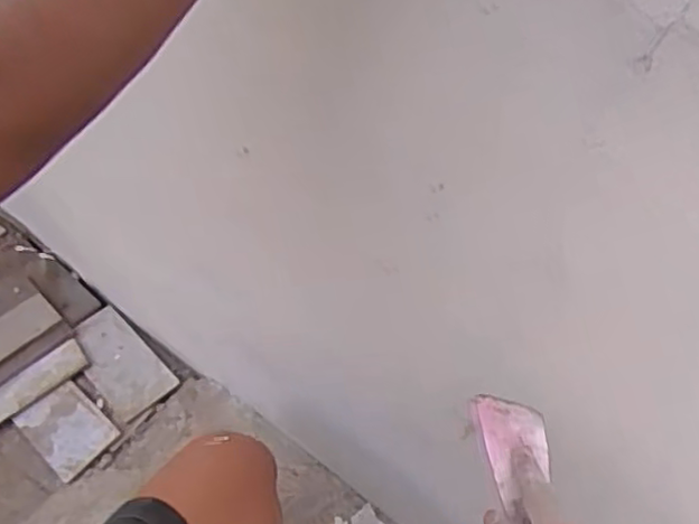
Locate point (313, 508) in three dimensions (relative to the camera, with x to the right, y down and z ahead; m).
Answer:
(-0.043, 0.303, 0.882)

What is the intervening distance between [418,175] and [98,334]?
771mm

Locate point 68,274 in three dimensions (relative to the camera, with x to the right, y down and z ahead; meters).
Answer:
(-0.427, 0.020, 1.157)

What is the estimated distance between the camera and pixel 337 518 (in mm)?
873

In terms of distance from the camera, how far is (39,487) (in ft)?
3.183

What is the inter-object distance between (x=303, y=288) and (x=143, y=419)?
444mm

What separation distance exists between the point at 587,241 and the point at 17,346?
92.9cm

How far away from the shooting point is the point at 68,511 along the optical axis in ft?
3.051

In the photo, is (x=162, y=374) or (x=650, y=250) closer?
(x=650, y=250)

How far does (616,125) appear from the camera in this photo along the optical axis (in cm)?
33.1

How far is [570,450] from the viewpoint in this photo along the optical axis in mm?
468

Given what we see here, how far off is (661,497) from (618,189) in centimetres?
22.7

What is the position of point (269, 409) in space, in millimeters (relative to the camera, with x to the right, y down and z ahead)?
(-101, 190, 933)

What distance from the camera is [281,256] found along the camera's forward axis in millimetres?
663

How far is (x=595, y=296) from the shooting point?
15.77 inches

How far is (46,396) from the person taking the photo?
3.428 ft

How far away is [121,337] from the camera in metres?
1.092

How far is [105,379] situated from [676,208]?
2.934ft

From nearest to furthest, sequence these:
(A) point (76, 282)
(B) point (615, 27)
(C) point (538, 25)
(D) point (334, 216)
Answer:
(B) point (615, 27)
(C) point (538, 25)
(D) point (334, 216)
(A) point (76, 282)

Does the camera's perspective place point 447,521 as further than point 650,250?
Yes

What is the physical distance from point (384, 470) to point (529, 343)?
1.290 feet

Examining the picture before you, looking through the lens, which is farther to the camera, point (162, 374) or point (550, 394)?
point (162, 374)

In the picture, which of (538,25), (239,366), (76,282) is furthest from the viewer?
(76,282)
